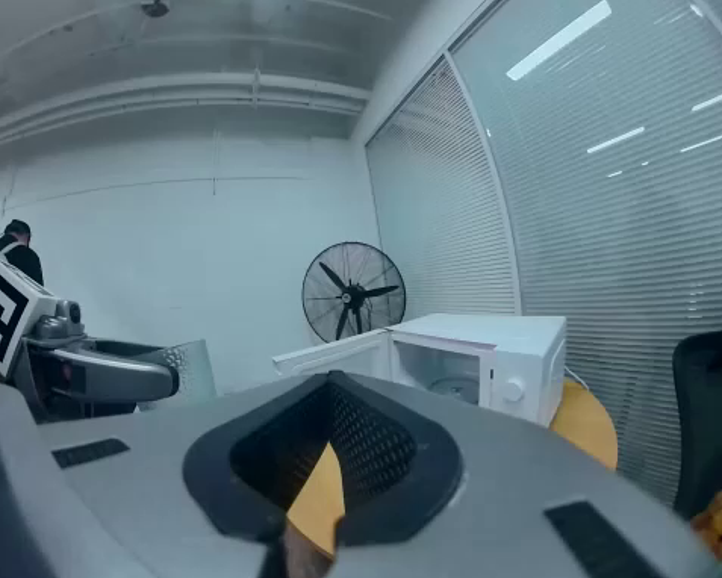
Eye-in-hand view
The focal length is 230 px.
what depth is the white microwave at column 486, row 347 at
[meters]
around 0.461 m
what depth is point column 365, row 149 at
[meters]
around 1.823 m
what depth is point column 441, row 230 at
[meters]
around 1.284 m
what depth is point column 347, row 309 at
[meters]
around 1.584 m
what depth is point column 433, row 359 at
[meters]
around 0.837 m
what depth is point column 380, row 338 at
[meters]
around 0.675 m
